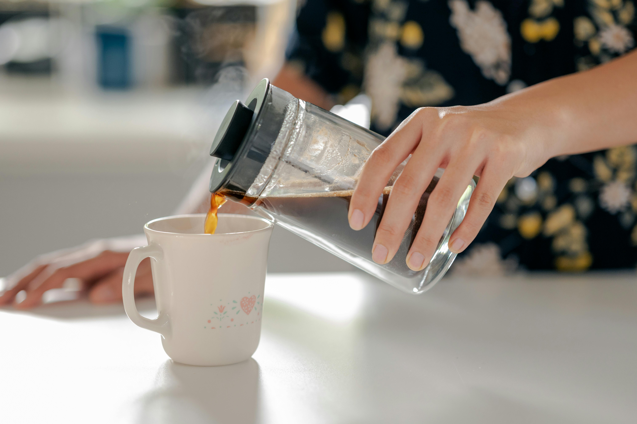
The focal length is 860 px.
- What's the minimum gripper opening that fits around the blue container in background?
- About 7.0 centimetres
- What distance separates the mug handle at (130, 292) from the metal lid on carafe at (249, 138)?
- About 13.6 centimetres
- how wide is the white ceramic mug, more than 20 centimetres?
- No
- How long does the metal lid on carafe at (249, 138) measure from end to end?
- About 7.4 centimetres
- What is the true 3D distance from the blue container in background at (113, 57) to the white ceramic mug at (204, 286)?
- About 138.8 centimetres
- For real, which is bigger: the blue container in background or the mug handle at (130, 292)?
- The blue container in background
